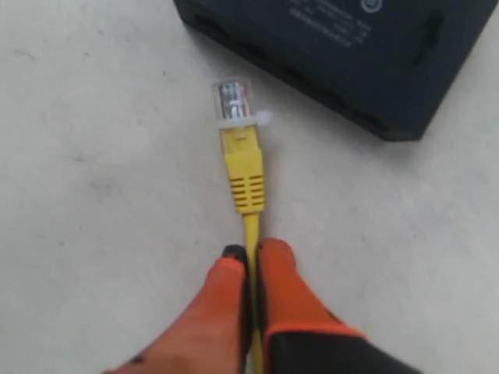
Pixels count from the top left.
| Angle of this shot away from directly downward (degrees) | 6 degrees |
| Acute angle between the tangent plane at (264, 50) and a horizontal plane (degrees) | 85 degrees |
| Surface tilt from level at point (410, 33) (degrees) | 3 degrees |
